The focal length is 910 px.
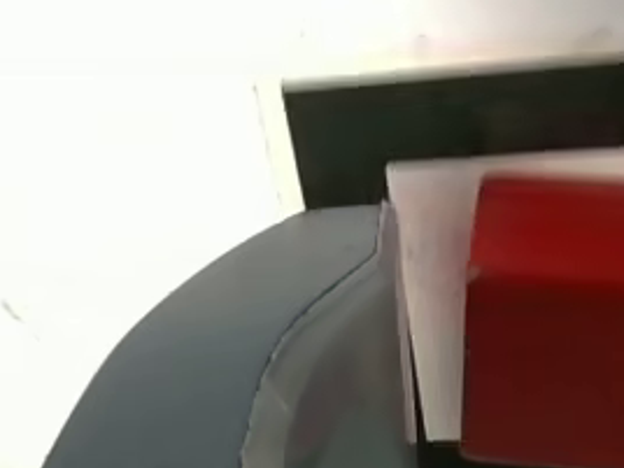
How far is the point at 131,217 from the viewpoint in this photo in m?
0.202

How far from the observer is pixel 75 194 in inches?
7.97

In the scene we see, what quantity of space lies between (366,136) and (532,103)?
0.033 metres

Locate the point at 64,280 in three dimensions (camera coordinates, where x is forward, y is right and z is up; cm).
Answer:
(21.5, -5.7, -1.1)

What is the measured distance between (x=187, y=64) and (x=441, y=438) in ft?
0.336

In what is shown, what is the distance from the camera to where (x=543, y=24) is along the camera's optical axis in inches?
6.42

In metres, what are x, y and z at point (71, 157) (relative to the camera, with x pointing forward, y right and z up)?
(0.198, -0.050, 0.016)

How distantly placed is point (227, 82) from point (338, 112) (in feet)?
0.074

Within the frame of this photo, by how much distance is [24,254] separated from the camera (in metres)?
0.213

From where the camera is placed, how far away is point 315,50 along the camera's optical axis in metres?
0.175

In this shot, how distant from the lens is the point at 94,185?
0.657 feet

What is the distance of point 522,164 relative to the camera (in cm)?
17.6

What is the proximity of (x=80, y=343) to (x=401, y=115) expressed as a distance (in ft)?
0.324

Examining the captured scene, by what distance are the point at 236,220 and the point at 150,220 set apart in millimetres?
20

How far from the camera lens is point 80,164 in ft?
0.652

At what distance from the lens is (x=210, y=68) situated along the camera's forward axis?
0.182m

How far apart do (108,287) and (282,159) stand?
55mm

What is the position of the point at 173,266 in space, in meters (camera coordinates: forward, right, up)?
(0.205, -0.030, -0.008)
